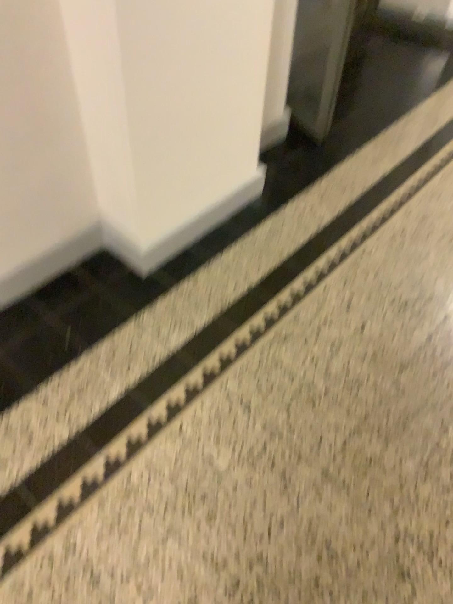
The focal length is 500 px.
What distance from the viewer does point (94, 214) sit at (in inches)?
73.1

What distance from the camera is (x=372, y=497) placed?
4.42ft

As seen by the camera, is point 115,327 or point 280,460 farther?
point 115,327

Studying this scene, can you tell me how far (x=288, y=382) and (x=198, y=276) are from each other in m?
0.57

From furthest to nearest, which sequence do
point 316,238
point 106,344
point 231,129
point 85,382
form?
point 316,238
point 231,129
point 106,344
point 85,382

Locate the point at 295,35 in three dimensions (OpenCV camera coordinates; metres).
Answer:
(0.32, -1.20, 2.30)

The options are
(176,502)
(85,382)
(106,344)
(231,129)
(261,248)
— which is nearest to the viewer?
(176,502)

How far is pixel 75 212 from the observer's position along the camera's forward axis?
179 centimetres

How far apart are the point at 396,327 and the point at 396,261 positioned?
0.35 meters

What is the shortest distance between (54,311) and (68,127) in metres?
0.63

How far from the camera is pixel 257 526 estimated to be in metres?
1.32

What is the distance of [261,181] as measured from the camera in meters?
2.14

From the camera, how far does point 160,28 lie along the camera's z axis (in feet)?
4.48

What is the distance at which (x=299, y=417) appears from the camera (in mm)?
1539

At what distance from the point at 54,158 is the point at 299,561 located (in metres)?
1.41

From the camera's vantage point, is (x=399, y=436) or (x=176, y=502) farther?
(x=399, y=436)

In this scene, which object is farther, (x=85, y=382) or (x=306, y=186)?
(x=306, y=186)

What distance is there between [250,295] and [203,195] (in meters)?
0.42

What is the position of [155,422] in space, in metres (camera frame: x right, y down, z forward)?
(-0.21, 0.38, 1.48)

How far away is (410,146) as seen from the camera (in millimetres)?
2291

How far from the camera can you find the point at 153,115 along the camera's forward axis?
5.03 feet

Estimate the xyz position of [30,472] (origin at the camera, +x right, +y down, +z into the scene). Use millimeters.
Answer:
(-544, 492, 1393)

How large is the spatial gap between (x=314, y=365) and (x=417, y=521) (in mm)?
546
